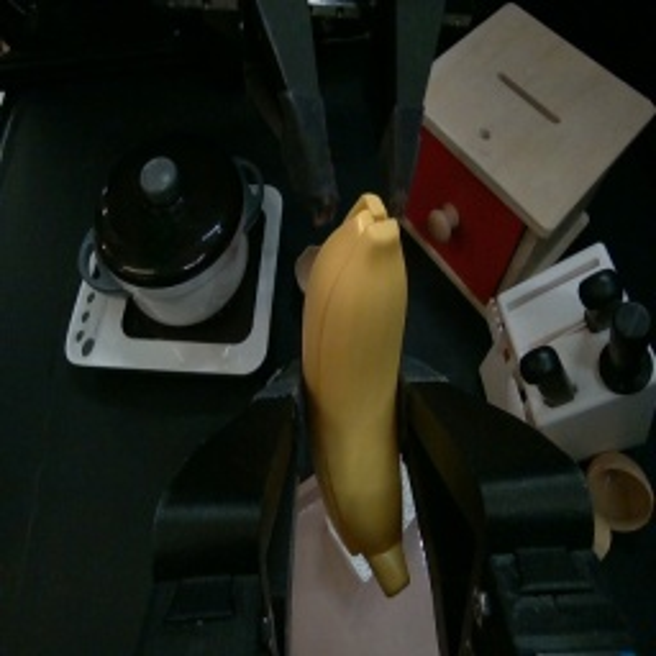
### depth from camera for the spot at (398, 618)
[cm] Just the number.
27.3

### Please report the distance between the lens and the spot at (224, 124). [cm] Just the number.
46.1

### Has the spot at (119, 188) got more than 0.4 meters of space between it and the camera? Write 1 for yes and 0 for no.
0

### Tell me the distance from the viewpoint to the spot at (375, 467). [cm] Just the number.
11.9

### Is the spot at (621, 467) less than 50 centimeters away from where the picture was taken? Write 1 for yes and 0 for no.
1

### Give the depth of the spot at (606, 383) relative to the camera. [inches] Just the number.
8.3

